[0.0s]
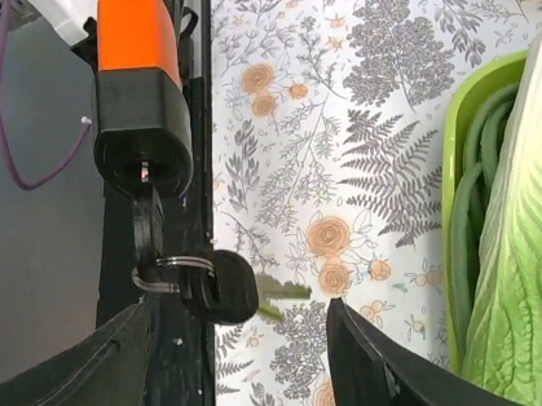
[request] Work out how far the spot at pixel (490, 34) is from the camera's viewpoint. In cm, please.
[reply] 50.9
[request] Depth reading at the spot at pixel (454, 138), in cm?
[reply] 38.2
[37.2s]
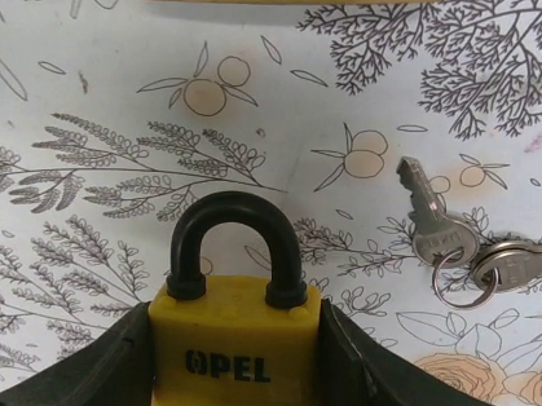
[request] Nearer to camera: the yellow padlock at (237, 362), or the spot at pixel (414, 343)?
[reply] yellow padlock at (237, 362)
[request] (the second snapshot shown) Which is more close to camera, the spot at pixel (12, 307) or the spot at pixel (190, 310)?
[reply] spot at pixel (190, 310)
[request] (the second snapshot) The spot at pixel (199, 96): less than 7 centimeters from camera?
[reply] No.
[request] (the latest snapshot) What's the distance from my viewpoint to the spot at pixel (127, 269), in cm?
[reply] 17.7
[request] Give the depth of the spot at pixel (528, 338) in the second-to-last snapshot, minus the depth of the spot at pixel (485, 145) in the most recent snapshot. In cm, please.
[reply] 11.4
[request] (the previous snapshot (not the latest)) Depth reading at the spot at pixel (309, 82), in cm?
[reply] 55.3
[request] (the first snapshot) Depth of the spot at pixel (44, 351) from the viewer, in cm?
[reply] 51.2
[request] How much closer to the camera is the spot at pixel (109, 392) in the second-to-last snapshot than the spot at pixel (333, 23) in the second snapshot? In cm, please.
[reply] 2.9
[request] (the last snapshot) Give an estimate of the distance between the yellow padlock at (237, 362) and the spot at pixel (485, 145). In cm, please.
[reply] 8.7
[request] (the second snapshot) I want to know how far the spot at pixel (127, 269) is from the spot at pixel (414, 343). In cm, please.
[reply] 10.7
